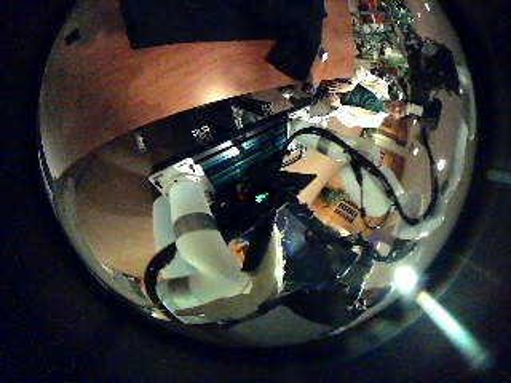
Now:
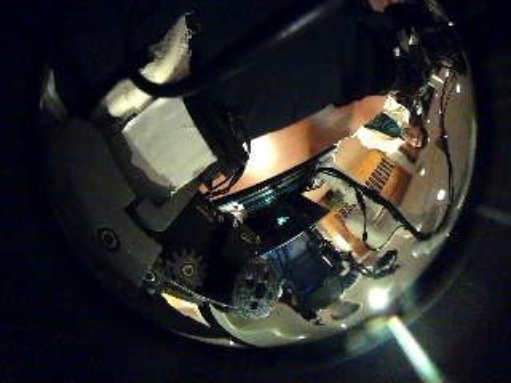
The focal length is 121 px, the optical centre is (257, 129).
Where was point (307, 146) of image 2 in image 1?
[252, 69]
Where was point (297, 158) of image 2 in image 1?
[245, 83]
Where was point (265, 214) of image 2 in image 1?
[241, 194]
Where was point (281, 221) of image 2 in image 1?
[260, 198]
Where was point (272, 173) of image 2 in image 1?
[214, 94]
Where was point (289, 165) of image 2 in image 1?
[236, 89]
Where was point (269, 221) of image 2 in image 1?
[245, 200]
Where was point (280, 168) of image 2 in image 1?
[224, 89]
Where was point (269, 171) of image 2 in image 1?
[210, 90]
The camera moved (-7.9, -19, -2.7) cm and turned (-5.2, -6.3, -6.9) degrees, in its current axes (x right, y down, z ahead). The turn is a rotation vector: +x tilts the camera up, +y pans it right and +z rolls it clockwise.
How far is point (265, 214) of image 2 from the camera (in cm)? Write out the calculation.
Match in image 1: (241, 194)
Lens distortion: too large to triangulate
Depth ≈ 48.7 cm
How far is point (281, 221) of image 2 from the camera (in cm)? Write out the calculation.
Match in image 1: (260, 198)
Lens distortion: too large to triangulate
Depth ≈ 44.2 cm
